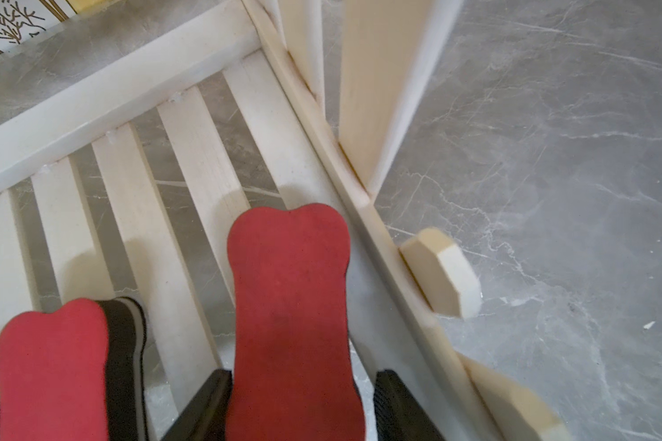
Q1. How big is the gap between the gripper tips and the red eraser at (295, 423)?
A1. 15 mm.

